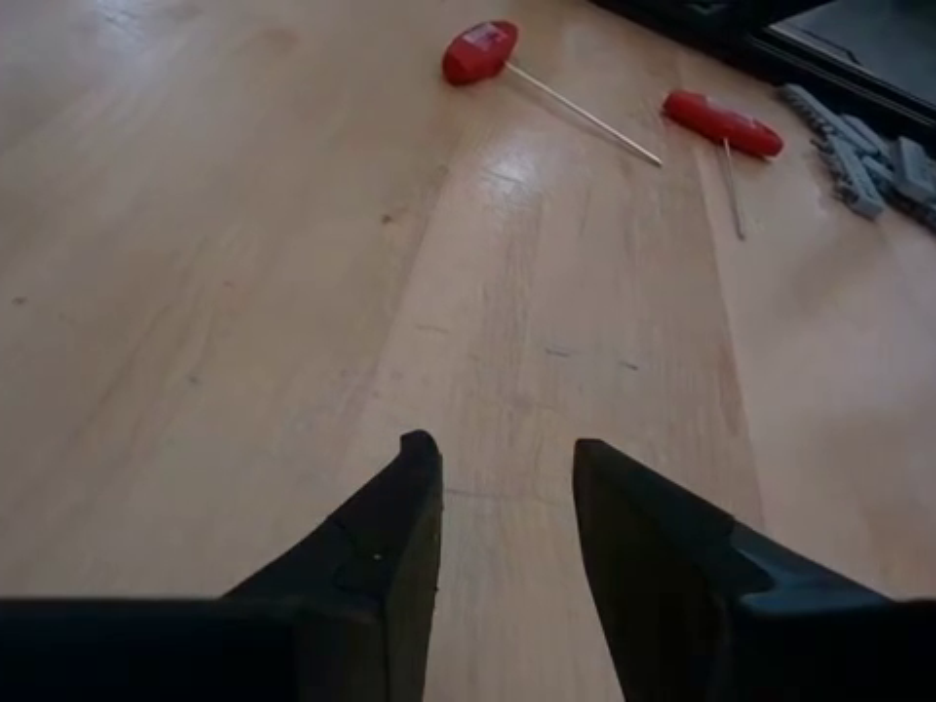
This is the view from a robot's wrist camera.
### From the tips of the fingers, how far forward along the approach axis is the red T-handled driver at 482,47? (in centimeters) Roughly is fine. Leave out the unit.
26

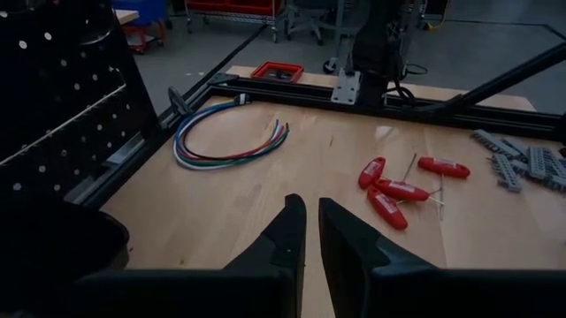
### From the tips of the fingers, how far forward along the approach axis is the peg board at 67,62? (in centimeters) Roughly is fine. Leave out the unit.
29

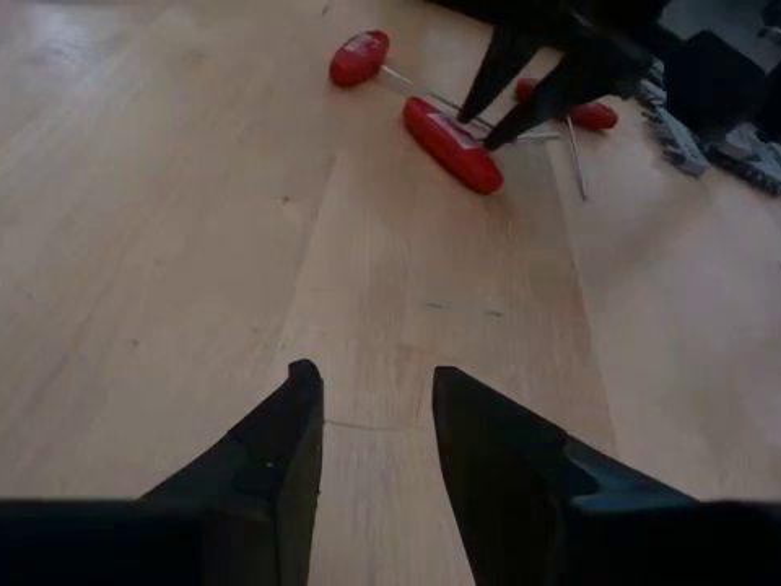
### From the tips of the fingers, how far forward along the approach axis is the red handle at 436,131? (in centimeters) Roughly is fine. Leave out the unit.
21

